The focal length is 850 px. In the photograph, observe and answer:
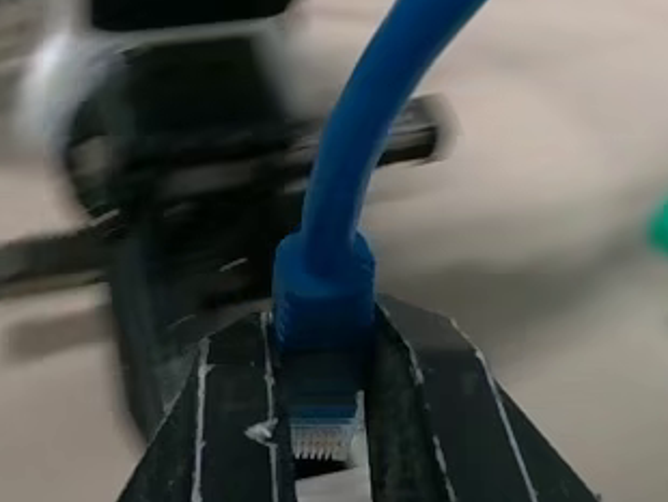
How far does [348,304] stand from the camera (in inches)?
3.36

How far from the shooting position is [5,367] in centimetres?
16.7

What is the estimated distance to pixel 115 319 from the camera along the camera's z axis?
16.2cm

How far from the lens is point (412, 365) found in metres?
0.078

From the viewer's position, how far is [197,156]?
0.539ft

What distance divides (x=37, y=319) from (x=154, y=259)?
3.3cm

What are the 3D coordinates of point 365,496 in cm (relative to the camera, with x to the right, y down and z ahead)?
(0.4, 3.1, 10.8)

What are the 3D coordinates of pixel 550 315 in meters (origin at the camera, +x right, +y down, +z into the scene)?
(0.046, 0.014, 0.190)

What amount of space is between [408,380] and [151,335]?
8.8 cm

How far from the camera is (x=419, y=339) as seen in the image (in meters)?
0.081

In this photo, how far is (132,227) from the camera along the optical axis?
0.167 metres

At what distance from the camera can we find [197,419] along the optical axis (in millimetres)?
71

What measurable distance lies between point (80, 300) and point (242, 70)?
6.2cm

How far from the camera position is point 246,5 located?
6.32 inches

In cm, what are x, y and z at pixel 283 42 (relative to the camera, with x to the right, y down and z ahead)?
(-1.1, -4.5, 18.3)
